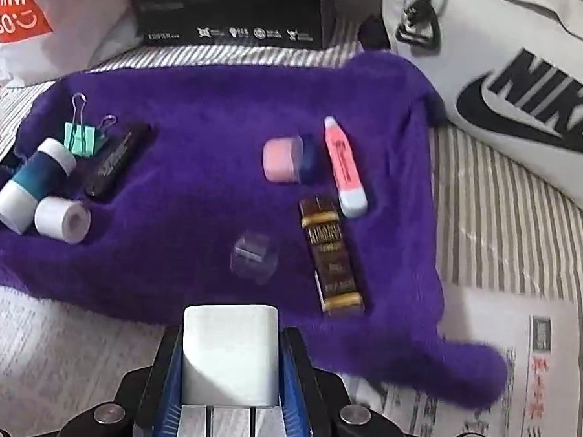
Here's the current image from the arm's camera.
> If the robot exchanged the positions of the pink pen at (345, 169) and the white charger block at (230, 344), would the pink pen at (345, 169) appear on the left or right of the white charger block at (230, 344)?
left
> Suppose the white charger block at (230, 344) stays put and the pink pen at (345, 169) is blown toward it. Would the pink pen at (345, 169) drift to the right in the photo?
no
